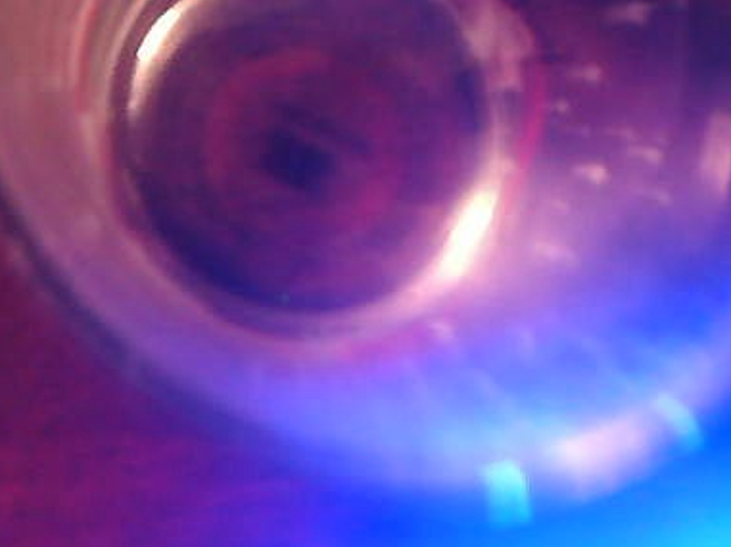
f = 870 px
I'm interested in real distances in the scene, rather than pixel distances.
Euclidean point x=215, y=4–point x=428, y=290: 3 in
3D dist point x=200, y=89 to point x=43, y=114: 1 in
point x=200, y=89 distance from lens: 6 in
